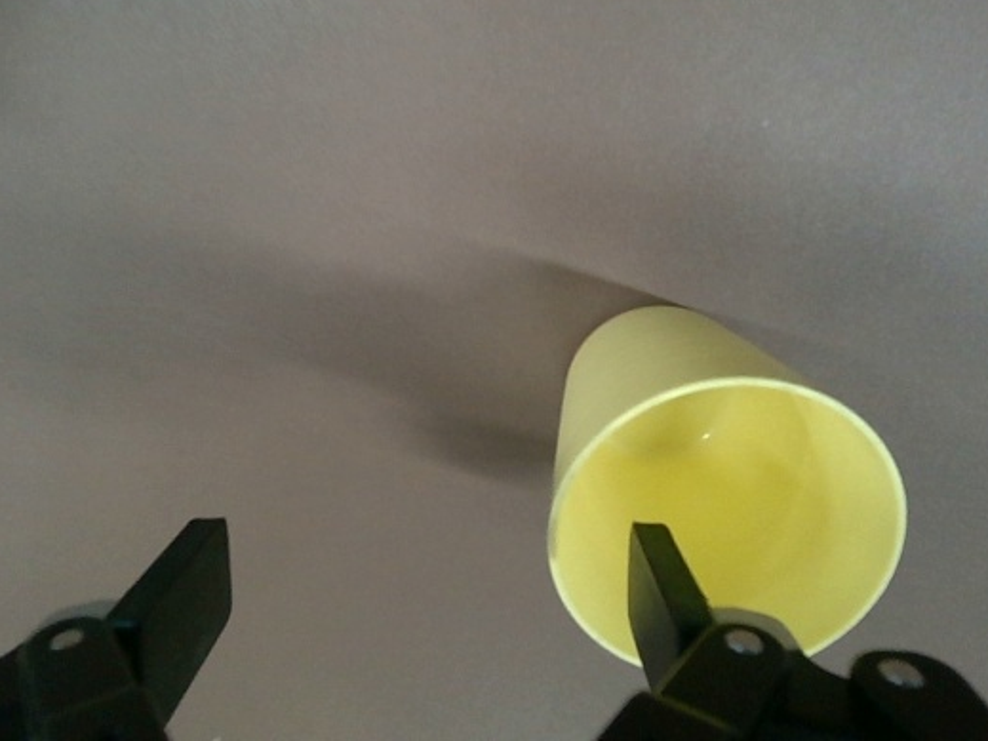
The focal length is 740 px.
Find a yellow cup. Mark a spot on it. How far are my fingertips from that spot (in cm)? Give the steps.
Where the fingertips would meet: pixel (428, 571), depth ≈ 16.4 cm
Yellow cup: pixel (693, 435), depth ≈ 23.8 cm
Forward = object depth - fingertip depth = 23.8 - 16.4 = 7.4 cm
Right of the fingertips ≈ 8.1 cm
Down from the fingertips ≈ -1.6 cm
Total distance = √(forward² + right² + down²) = √(7.4² + 8.1² + (-1.6)²) = 11.1 cm
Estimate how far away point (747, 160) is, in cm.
21.6
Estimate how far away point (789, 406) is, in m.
0.206
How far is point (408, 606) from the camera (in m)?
0.266
